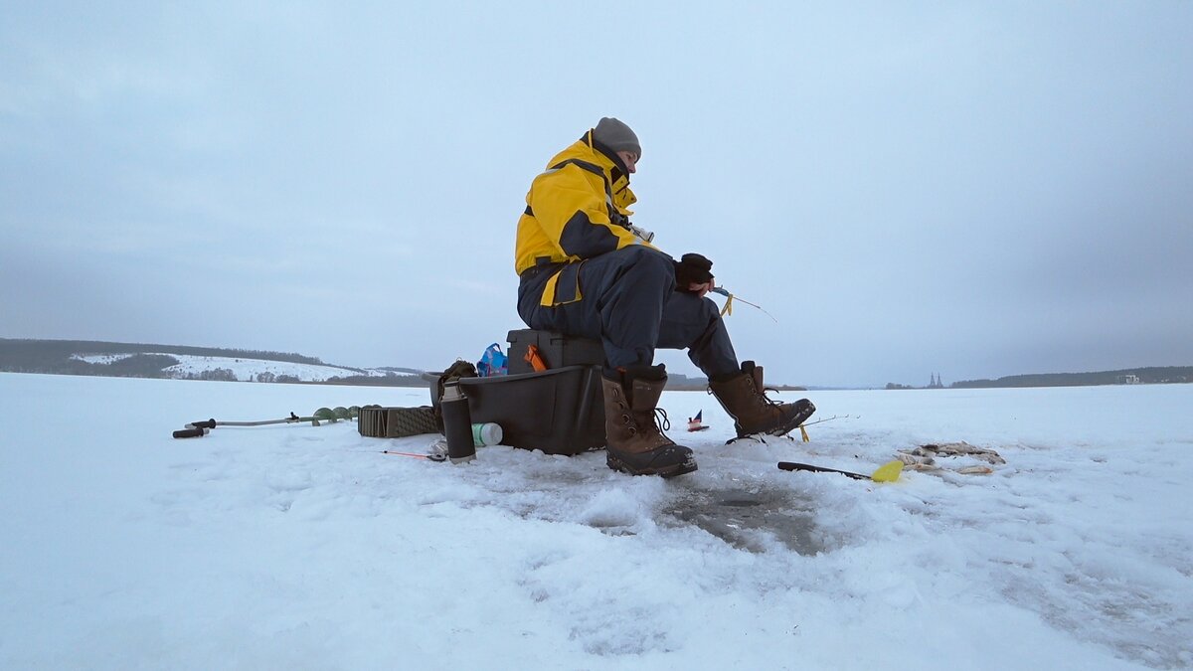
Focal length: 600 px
Which is closer: the dark gray storage case at (542,409), the brown winter boot at (640,425)? Answer: the brown winter boot
Which is closer: the surface at (701,338), the surface at (634,376)? Answer: the surface at (634,376)
What's the depth of the metal thermos cup in this frame, in m? Round it. Answer: about 1.9 m
Work out how far the yellow and navy jacket is from the camera's viewpoint. (Unit: m) Round it. Answer: about 2.0 m
Is the surface at (640,400) more than 3 m from where the picture was taken? Answer yes or no. Answer: no
Say the depth of the surface at (573,213). (Unit: m) Round it. Answer: about 2.0 m
